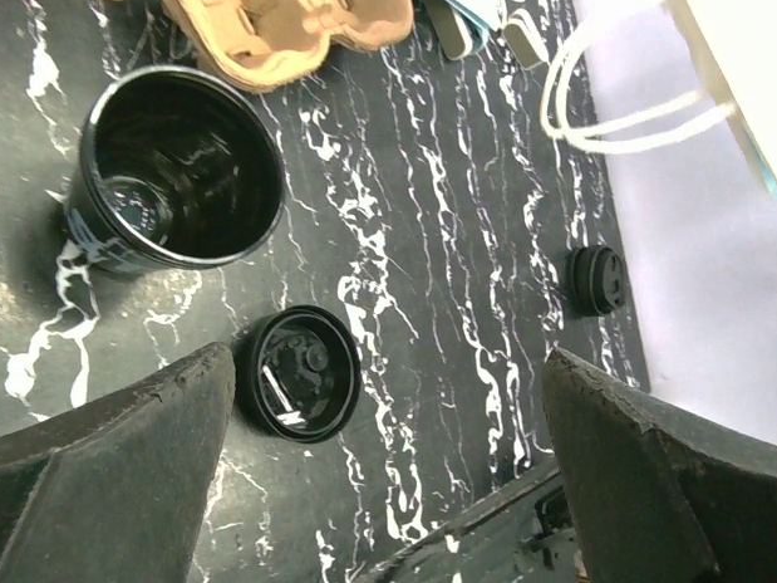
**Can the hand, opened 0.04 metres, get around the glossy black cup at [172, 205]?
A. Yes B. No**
B.

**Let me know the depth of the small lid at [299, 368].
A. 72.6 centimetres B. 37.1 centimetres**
B.

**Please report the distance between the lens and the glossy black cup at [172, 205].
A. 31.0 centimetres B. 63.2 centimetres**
A.

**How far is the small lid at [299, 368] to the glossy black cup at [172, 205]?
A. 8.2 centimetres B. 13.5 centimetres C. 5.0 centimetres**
B.

